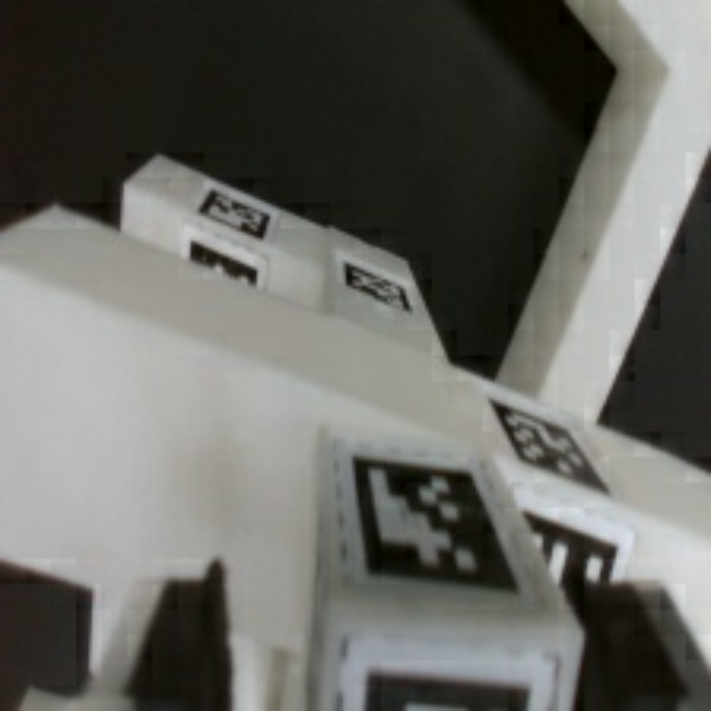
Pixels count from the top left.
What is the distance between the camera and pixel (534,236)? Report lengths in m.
It's 0.19 m away.
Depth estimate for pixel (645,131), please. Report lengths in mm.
Looks like 154 mm.
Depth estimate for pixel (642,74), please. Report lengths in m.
The camera is 0.16 m from pixel (642,74).
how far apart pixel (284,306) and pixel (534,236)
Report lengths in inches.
I get 5 in.
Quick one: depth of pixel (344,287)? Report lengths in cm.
It's roughly 14 cm from the lens.
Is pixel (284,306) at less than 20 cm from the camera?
yes
